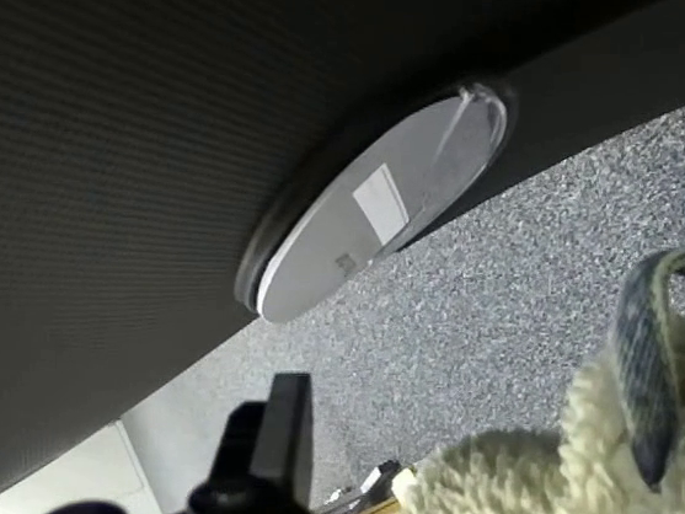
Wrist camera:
Need to know the nearer one: point column 20, row 384 or point column 549, row 370.
(A) point column 20, row 384 (B) point column 549, row 370
A
Could you estimate how far point column 292, row 246 is from the camera?
(A) 0.06m (B) 0.13m (C) 0.54m (D) 0.26m
D
please estimate depth for point column 126, row 245
(A) 0.34m (B) 0.23m (C) 0.15m (D) 0.10m
B
Which one is more in the foreground, point column 514, row 192 or point column 435, row 246?
(A) point column 514, row 192 (B) point column 435, row 246
A
distance from camera to point column 524, row 256?
(A) 2.38m (B) 1.52m
B
Not the pixel distance, the real one: how far is point column 292, row 246 from point column 549, row 370?
(A) 0.75m (B) 1.37m
B
